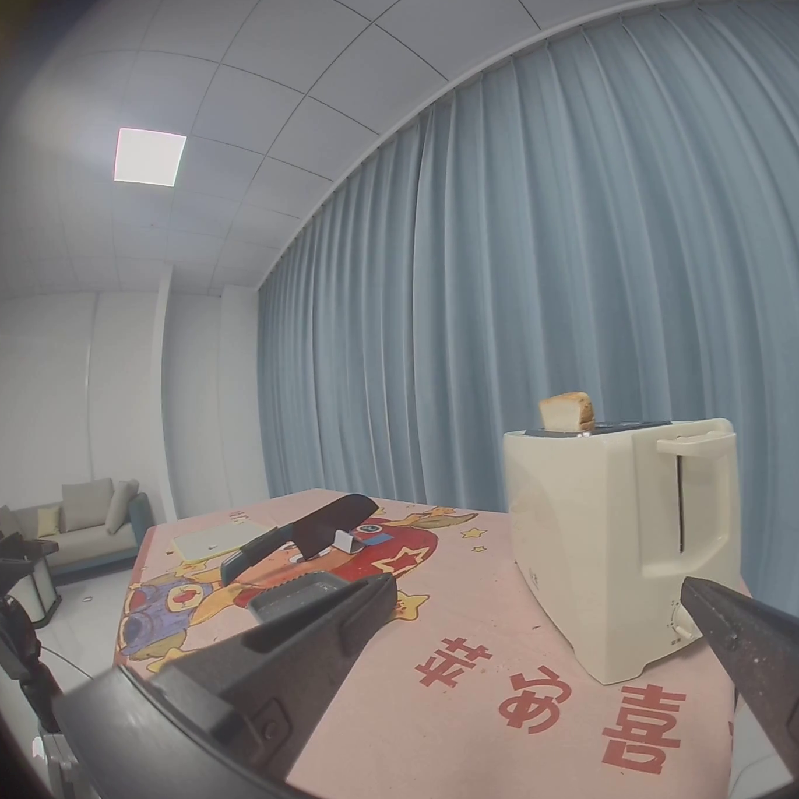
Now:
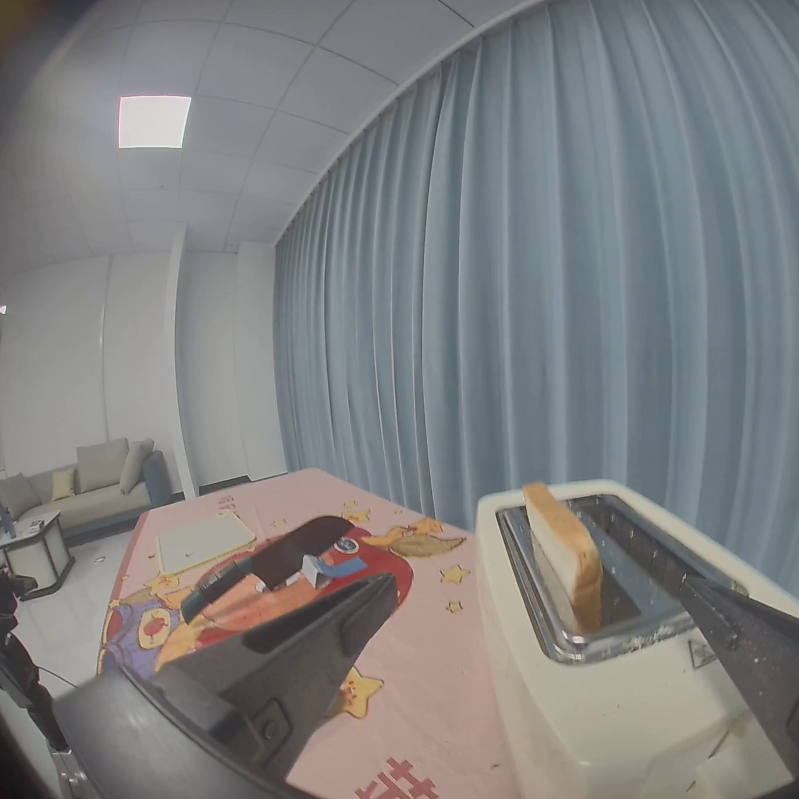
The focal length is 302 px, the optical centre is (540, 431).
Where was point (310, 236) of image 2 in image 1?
[295, 279]
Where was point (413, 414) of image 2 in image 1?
[406, 439]
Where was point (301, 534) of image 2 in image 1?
[334, 509]
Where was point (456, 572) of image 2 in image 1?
[475, 531]
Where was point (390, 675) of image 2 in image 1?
[433, 591]
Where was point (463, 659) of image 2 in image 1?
[494, 574]
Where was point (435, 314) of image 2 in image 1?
[425, 345]
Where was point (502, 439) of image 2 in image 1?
[493, 454]
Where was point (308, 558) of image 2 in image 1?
[340, 533]
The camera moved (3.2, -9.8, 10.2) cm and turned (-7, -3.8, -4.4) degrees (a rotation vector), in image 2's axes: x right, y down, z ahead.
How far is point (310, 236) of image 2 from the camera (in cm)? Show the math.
Same point in image 1: (295, 279)
Lens distortion: too large to triangulate
Depth: about 190.7 cm
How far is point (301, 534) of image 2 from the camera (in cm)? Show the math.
Same point in image 1: (334, 509)
Lens distortion: too large to triangulate
Depth: about 34.3 cm
